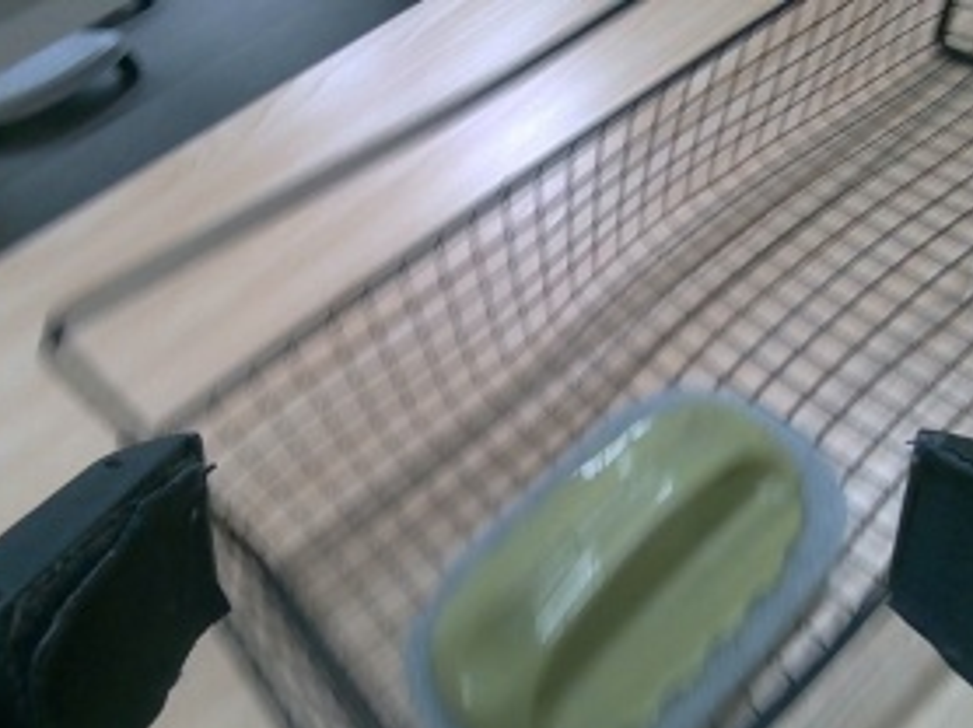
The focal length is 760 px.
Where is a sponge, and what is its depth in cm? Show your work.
Pixel: (631, 586)
Opposite edges: (512, 508), (733, 691)
Size in the image = √((733 - 512)² + (691 - 508)²) = 287 px
True size ≈ 7.4 cm
Depth = focal length · true size / size in the image = 760 · 7.4 / 287 = 19.6 cm
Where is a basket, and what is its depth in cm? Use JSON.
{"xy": [873, 232], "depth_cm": 28.5}
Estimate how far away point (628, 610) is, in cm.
18.9
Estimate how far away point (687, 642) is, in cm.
19.0
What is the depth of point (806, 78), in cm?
34.1
